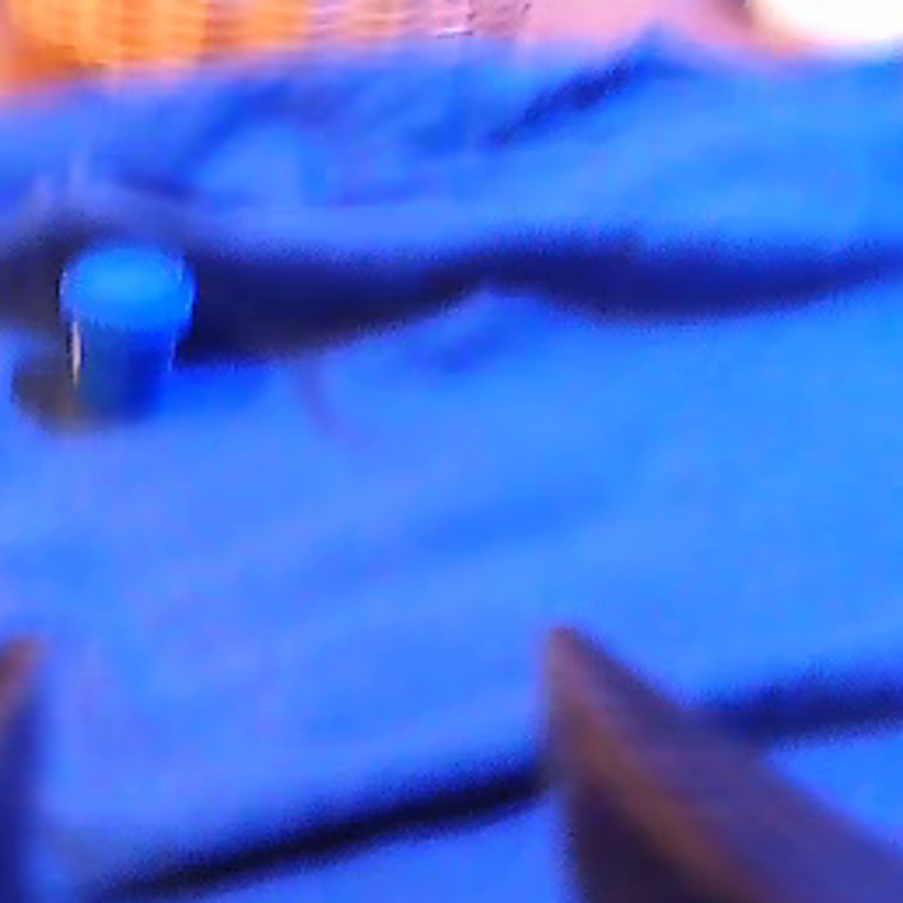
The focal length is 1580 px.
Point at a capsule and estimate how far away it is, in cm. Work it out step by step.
Pixel: (120, 323)
Edges: (127, 243), (127, 418)
Apparent span = 418 − 243 = 175 px
Actual span ≈ 4.9 cm
Distance = focal length × actual span / apparent span = 1580 × 4.9 / 175 = 44.2 cm
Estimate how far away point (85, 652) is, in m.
0.358
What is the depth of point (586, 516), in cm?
42.3
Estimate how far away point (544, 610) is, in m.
0.386
